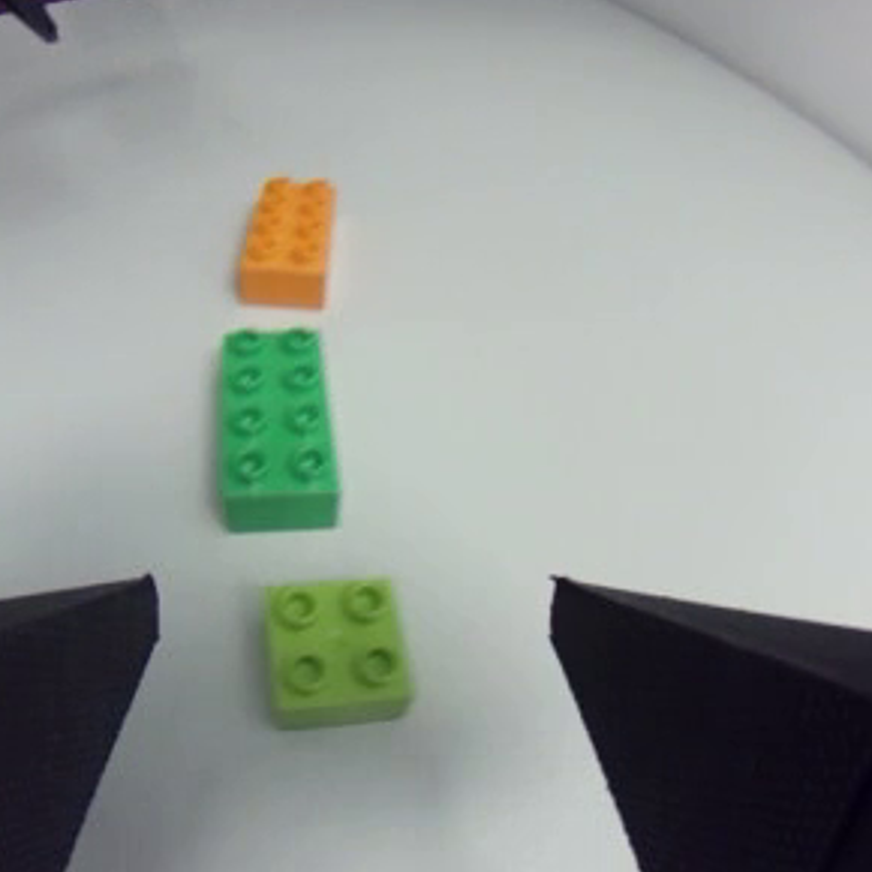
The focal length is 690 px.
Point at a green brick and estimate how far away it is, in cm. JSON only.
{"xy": [272, 428], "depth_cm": 19.2}
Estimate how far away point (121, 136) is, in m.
0.34
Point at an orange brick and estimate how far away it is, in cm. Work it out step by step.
Pixel: (284, 242)
Opposite edges: (245, 237), (329, 247)
Apparent size = √((329 − 245)² + (247 − 237)²) = 85 px
Physical size ≈ 3.2 cm
Depth = focal length × physical size ÷ apparent size = 690 × 3.2 ÷ 85 = 26.0 cm
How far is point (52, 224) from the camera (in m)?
0.28
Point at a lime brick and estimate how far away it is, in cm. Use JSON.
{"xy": [341, 650], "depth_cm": 15.2}
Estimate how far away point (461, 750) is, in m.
0.15
